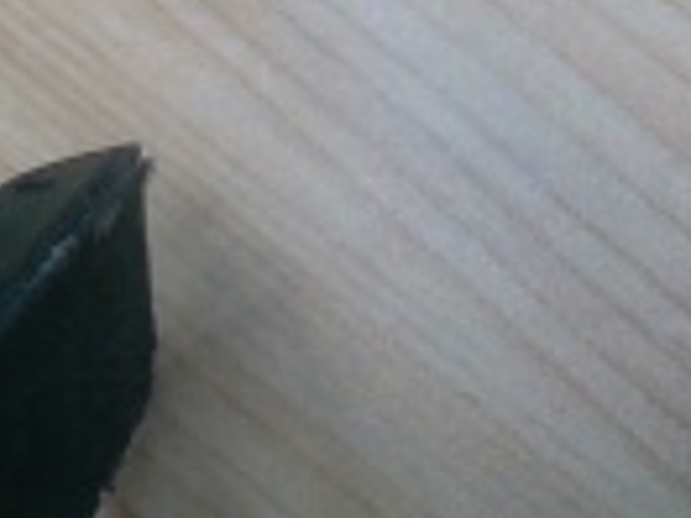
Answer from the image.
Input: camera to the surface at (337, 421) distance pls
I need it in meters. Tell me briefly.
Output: The surface at (337, 421) lies at roughly 0.104 meters from the camera.
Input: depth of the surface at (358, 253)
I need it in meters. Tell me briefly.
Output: From the viewpoint of this photo, the surface at (358, 253) is 0.111 meters away.
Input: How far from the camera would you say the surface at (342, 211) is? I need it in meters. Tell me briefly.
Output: The depth of the surface at (342, 211) is 0.113 meters.
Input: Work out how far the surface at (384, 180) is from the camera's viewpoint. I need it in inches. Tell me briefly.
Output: The distance from the camera to the surface at (384, 180) is 4.5 inches.
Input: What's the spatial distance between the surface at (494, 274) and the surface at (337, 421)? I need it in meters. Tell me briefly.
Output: The Euclidean distance from the surface at (494, 274) to the surface at (337, 421) measures 0.020 meters.
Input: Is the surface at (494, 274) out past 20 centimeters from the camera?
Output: Nope.
